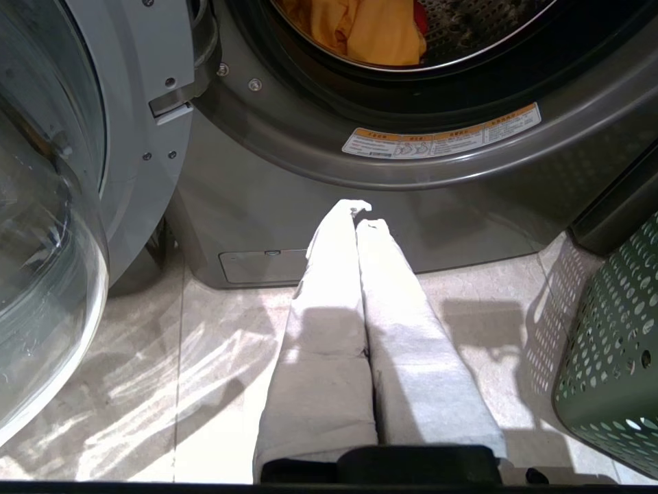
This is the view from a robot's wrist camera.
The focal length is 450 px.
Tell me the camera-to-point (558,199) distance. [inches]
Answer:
Around 25.5 in.
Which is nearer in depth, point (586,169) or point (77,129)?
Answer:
It looks like point (77,129) is nearer.
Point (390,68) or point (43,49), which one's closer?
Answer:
The closer one is point (43,49).
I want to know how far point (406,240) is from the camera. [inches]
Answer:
Looks like 26.5 in.
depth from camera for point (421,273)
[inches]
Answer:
It's 31.2 in away.
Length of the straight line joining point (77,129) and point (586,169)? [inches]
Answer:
Around 23.3 in.
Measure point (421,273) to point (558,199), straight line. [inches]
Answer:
It comes to 9.8 in.
